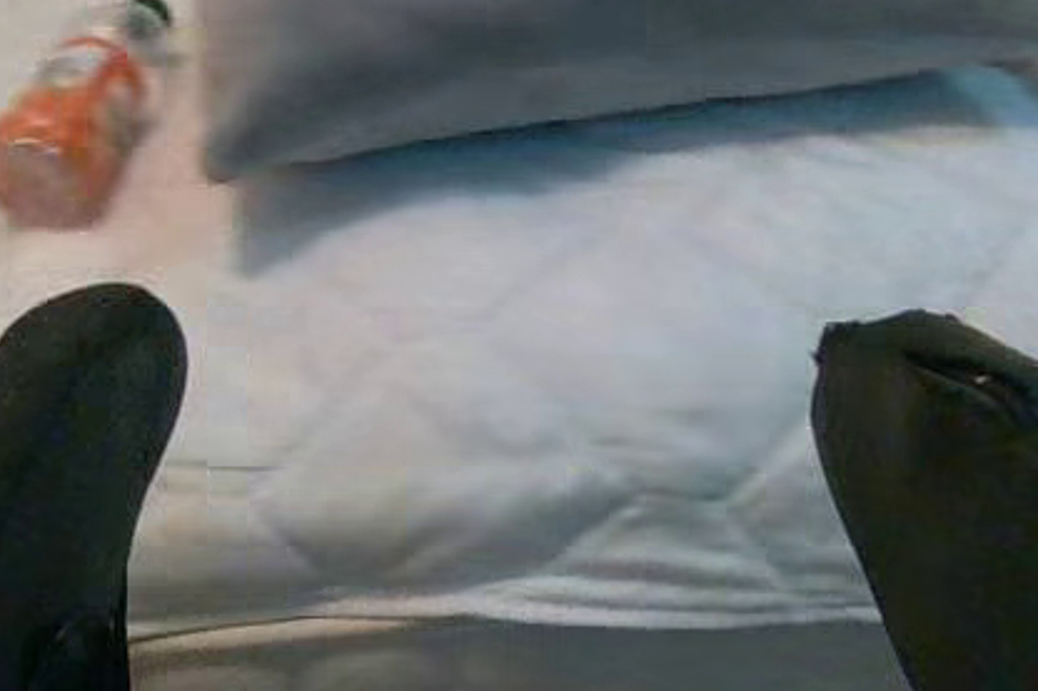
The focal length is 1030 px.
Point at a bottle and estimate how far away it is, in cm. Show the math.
Position in the image: (53, 153)
Opposite edges: (33, 81), (139, 137)
Apparent span = sqrt((139 - 33)**2 + (137 - 81)**2) = 120 px
Actual span ~ 5.7 cm
Distance = focal length * actual span / apparent span = 1030 * 5.7 / 120 = 48.9 cm
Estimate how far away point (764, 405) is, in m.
0.388
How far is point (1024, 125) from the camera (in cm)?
46.3
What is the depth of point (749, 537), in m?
0.390
